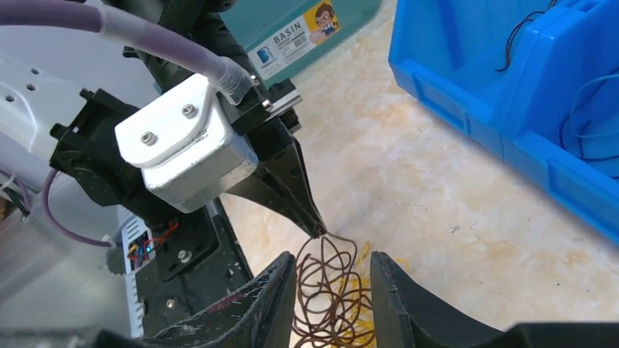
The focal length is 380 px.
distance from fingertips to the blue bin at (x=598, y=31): 21.8 centimeters
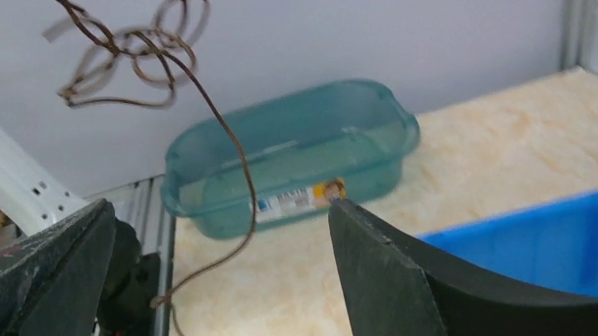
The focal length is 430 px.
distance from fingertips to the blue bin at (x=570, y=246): 38.0 centimeters
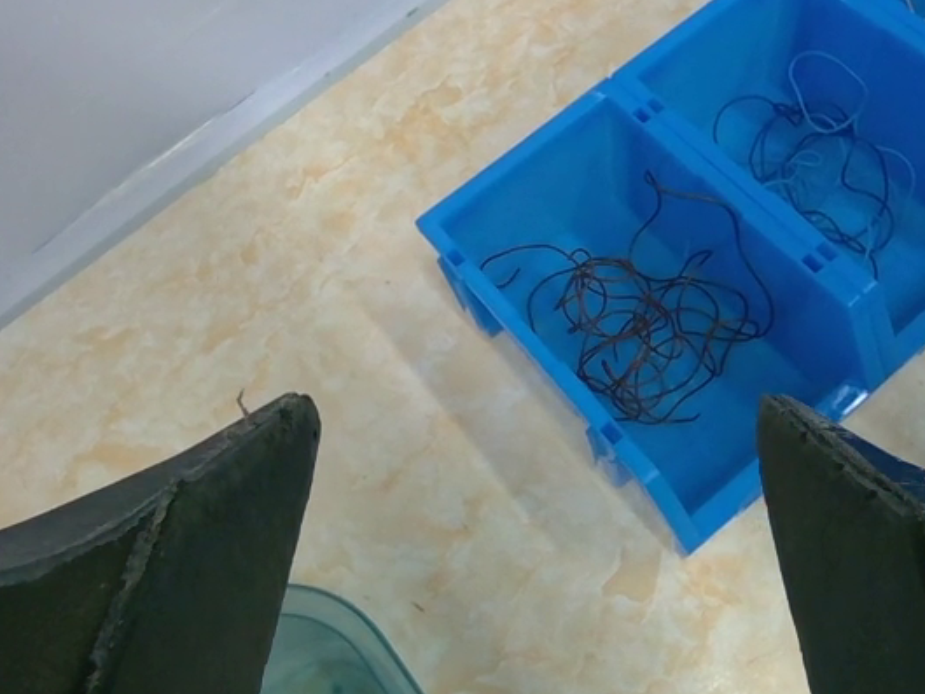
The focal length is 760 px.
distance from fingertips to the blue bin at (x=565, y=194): 37.3 centimeters
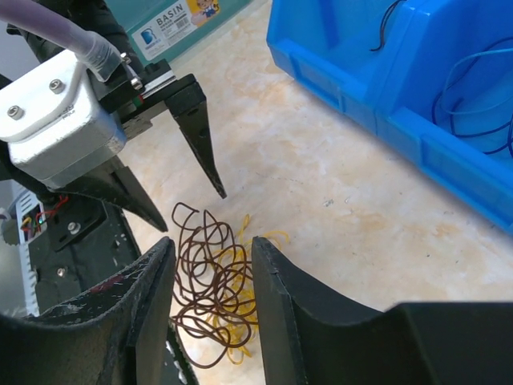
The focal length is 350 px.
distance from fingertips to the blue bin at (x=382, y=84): 17.5 centimeters
